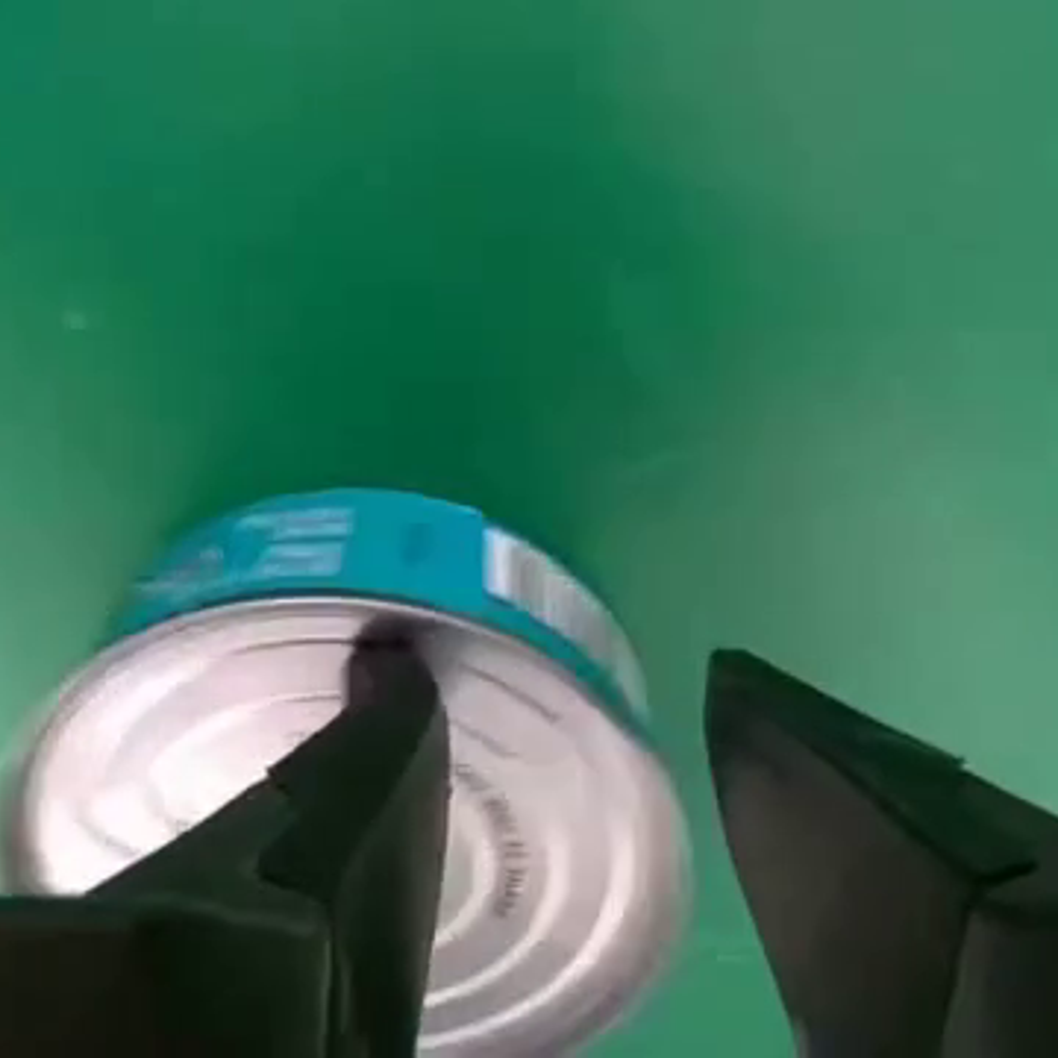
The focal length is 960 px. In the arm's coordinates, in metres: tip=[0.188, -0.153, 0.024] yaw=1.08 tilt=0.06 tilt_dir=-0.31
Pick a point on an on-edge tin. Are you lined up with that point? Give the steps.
On-edge tin: at (210, 692)
Spot straight below the gripper: (578, 689)
Error right in the picture ≈ -0.043 m
Error up in the picture ≈ -0.002 m
Picture right, in the arm's axes = (cos(yaw), sin(yaw)) = (cos(1.08), sin(1.08)) = (0.471, 0.882)
Picture up, in the arm's axes = (-sin(yaw), cos(yaw)) = (-0.882, 0.471)
Move = error right × picture right + error up × picture up = -0.043 × (0.471, 0.882) + (-0.002) × (-0.882, 0.471) = (-0.018, -0.039) m
Goal = tip + move = (0.188, -0.153) + (-0.018, -0.039) = (0.170, -0.192) m
Distance to move = √((-0.018)² + (-0.039)²) = 0.043 m
Lined up (within 0.02 m)? 0.043 ≥ 0.02, so no
